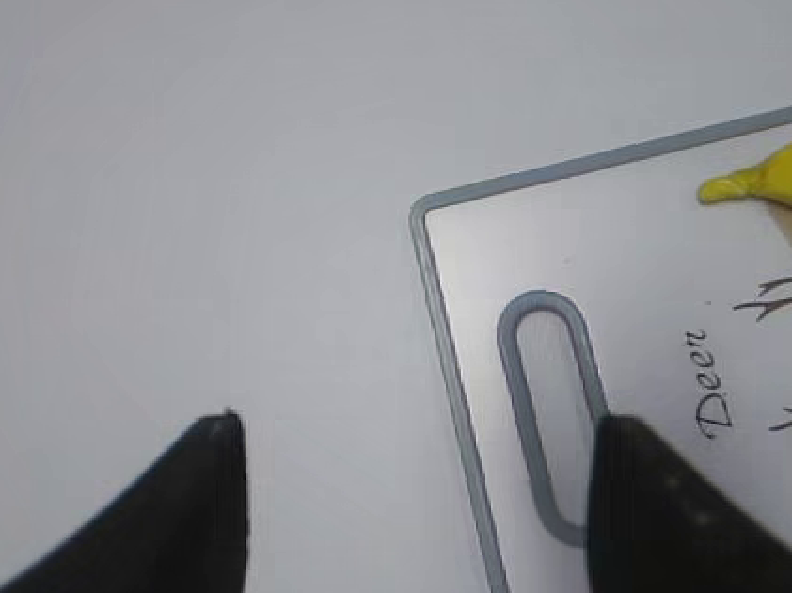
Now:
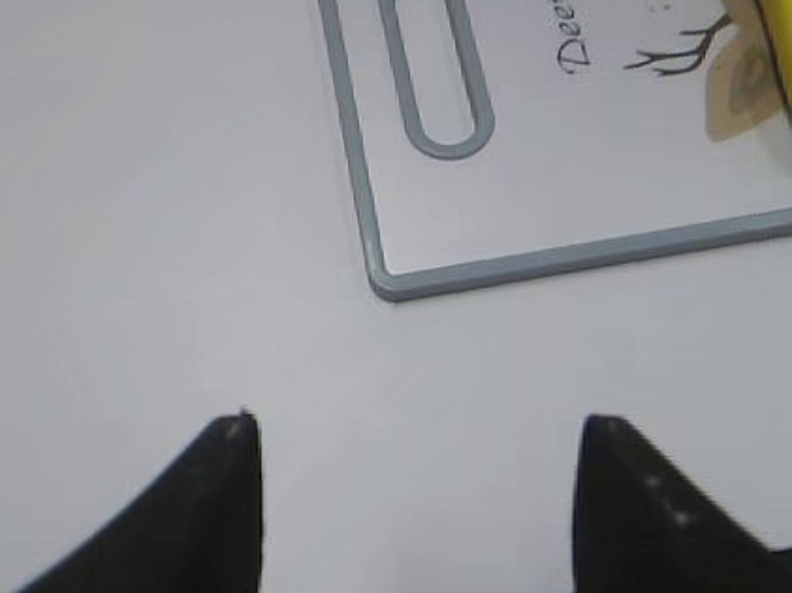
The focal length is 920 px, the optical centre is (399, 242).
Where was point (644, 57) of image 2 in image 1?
[791, 415]
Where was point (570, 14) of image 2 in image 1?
[709, 361]
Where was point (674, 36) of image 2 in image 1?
out of view
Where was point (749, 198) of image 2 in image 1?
out of view
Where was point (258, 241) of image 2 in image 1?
out of view
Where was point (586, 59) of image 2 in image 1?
[727, 419]
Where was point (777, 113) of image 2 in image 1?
out of view
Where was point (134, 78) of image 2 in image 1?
[268, 445]
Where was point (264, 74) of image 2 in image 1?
[394, 437]
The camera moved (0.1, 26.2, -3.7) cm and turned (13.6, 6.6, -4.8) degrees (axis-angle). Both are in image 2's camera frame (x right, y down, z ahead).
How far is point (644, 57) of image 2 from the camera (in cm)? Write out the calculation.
Match in image 1: (791, 415)
Lens distortion: small
Corrected for the turn = (791, 415) rotated by (-13.6, -6.6, 4.8) degrees = (671, 674)
Shift in y = 674 - 57 = 617 px
Pixels from centre = 674 - 242 = 432 px
Depth = (focal length * move down - pixels from centre * move ahead) / shift = (920 * 26.2 - 432 * (-3.7)) / 617 = (24104 - (-1598.4)) / 617 = 25702.4 / 617 = 41.7 cm
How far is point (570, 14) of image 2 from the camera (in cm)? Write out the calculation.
Match in image 1: (709, 361)
Lens distortion: small
Corrected for the turn = (709, 361) rotated by (-13.6, -6.6, 4.8) degrees = (590, 610)
Shift in y = 610 - 14 = 596 px
Pixels from centre = 610 - 242 = 368 px
Depth = (focal length * move down - pixels from centre * move ahead) / shift = (920 * 26.2 - 368 * (-3.7)) / 596 = (24104 - (-1361.6)) / 596 = 25465.6 / 596 = 42.7 cm
